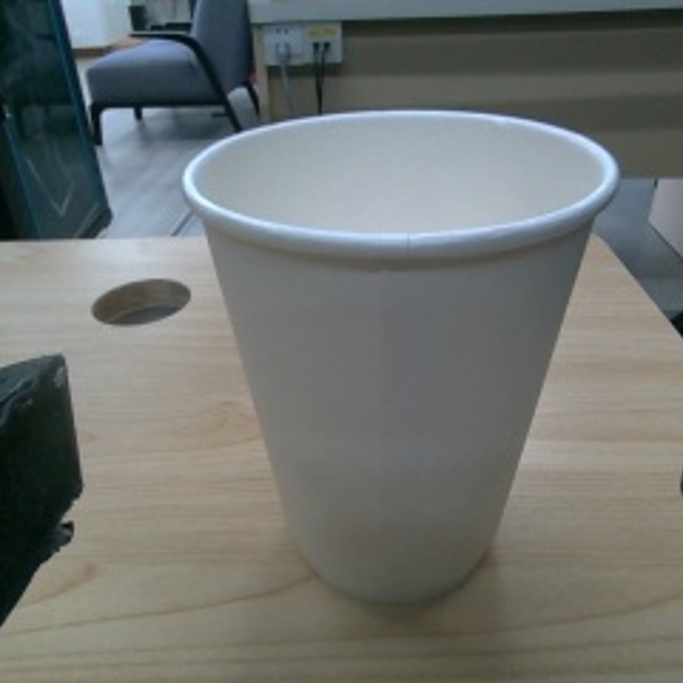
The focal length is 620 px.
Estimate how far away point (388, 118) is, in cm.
16.2
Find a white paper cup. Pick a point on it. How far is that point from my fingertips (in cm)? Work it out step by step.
Where the fingertips would meet: at (376, 377), depth ≈ 11.2 cm
White paper cup: at (399, 220), depth ≈ 16.8 cm
Ahead = object depth − fingertip depth = 16.8 − 11.2 = 5.6 cm
Right of the fingertips ≈ 1.1 cm
Down from the fingertips ≈ -3.9 cm
Total distance = √(ahead² + right² + down²) = √(5.6² + 1.1² + (-3.9)²) = 6.9 cm
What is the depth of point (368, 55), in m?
1.362
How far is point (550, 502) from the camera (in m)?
0.190
